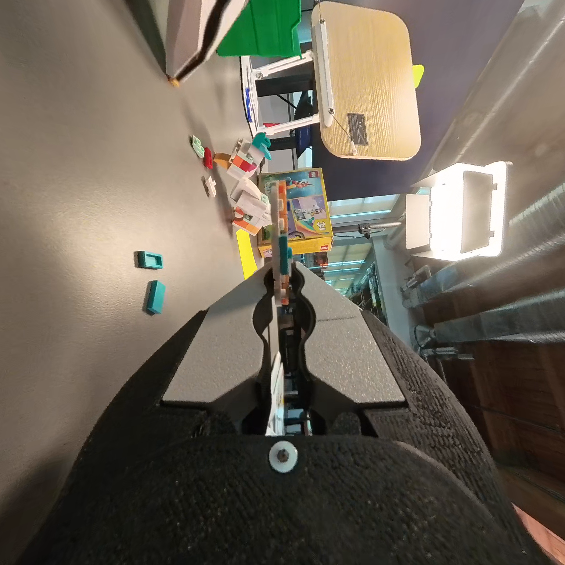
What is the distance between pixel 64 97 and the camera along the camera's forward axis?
0.295 feet

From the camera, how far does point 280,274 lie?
10.9 centimetres

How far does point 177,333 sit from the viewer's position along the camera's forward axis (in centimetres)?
8.6

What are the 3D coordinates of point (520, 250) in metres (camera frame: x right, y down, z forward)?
(2.175, -0.292, 2.217)

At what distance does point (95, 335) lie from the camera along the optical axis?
9.2 cm

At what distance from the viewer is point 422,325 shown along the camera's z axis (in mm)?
4533

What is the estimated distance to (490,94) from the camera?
1491 millimetres

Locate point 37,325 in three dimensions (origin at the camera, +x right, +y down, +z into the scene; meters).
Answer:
(-0.072, 0.013, 0.073)

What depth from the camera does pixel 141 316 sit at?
0.118m

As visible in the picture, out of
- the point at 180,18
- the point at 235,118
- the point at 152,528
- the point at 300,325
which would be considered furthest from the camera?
the point at 235,118

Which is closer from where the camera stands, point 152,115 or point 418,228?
point 152,115

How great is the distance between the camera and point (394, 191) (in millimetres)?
2331

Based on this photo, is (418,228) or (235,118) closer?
(235,118)

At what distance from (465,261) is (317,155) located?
2.401m

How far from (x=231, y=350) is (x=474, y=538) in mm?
65

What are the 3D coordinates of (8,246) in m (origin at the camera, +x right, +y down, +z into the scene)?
(-0.075, -0.010, 0.068)

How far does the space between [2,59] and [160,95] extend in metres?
0.101

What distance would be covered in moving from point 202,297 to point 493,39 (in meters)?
1.998

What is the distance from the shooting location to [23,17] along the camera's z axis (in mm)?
79

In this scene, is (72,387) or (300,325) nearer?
(72,387)

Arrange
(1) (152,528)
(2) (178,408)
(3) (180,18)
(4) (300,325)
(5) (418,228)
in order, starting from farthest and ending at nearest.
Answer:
1. (5) (418,228)
2. (3) (180,18)
3. (4) (300,325)
4. (2) (178,408)
5. (1) (152,528)

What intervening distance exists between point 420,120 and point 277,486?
2186 millimetres

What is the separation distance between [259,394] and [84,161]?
0.353ft
